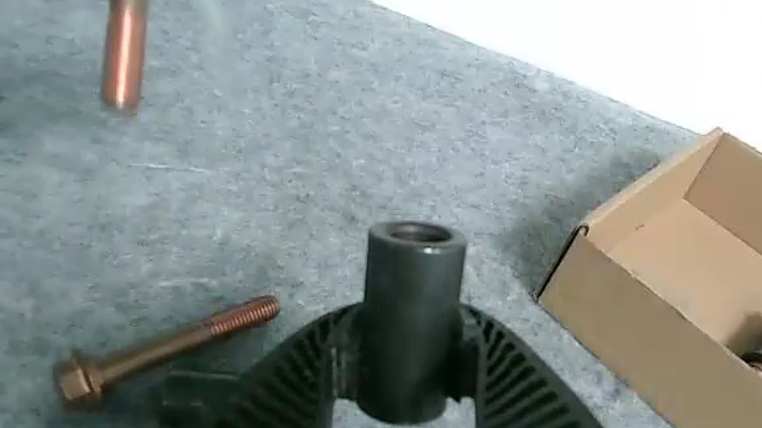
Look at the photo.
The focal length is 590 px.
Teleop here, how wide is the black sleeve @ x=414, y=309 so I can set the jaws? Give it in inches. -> 0.8
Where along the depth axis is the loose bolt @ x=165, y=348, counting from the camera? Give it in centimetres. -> 20.1
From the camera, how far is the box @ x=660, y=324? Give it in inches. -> 9.0
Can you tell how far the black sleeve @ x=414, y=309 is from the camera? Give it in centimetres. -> 10.6
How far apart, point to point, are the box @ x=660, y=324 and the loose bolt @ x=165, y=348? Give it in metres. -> 0.179
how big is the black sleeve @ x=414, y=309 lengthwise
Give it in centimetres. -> 3.8
